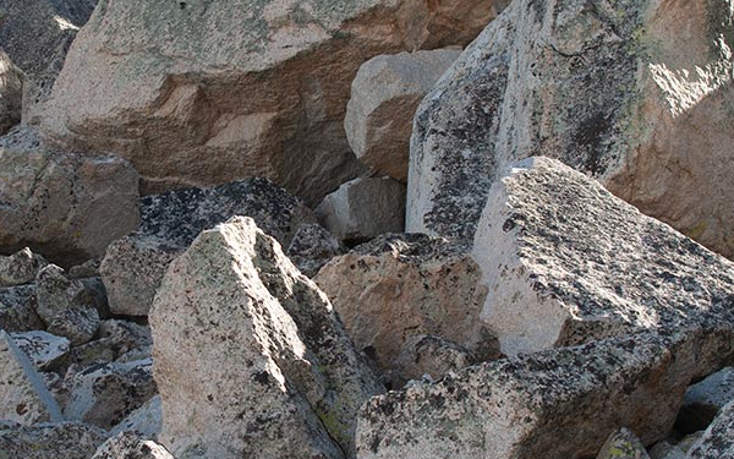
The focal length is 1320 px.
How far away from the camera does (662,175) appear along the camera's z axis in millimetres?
9049

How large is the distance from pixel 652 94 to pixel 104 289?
4539 mm

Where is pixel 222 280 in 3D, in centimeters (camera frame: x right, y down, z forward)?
(-74, 26, 669)

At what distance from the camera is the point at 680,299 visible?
23.4 feet

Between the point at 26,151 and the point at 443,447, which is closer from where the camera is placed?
the point at 443,447

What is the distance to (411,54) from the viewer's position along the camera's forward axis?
1248cm

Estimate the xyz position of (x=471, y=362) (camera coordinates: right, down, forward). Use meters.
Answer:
(0.56, 0.73, 7.28)

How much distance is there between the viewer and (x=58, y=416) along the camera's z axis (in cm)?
804

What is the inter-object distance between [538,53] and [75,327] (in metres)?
3.96

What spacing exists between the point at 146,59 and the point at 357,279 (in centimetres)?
595

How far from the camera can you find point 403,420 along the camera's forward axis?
614 centimetres

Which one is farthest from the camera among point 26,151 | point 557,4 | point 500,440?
point 26,151

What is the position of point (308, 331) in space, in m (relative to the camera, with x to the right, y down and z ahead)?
(-0.32, 0.55, 7.18)

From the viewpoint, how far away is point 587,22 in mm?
9526

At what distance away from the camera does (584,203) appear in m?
7.85

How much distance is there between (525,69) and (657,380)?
3.91 meters

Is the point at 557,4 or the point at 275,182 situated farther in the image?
the point at 275,182

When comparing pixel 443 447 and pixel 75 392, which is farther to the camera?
pixel 75 392

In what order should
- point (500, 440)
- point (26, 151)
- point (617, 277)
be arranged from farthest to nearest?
point (26, 151) > point (617, 277) > point (500, 440)

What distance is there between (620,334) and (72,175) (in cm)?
619

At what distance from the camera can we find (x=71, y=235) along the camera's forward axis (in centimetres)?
1148

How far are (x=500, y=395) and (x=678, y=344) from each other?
3.60 feet

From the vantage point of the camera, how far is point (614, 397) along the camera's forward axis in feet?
20.3
